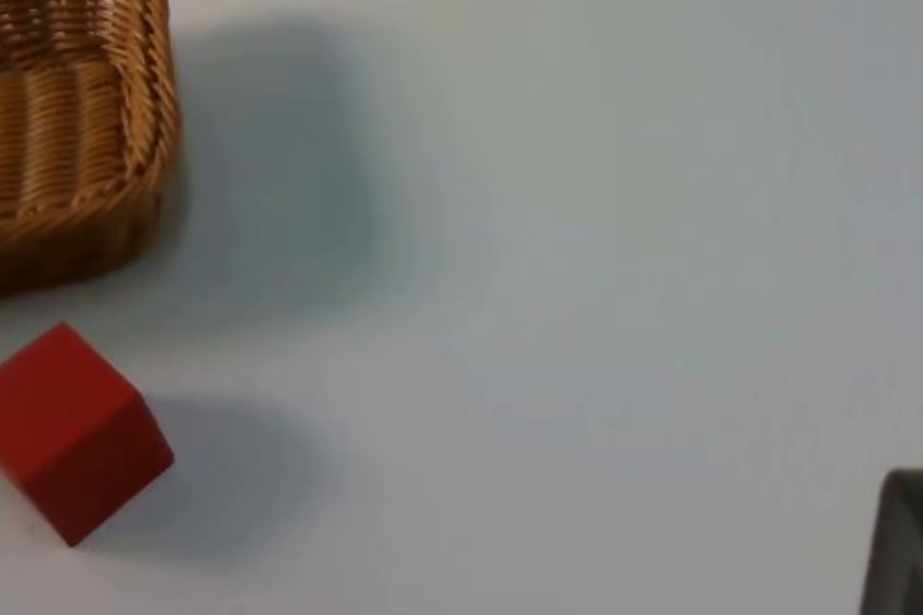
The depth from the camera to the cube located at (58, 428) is 0.393m.
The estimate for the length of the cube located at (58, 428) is 0.068m.
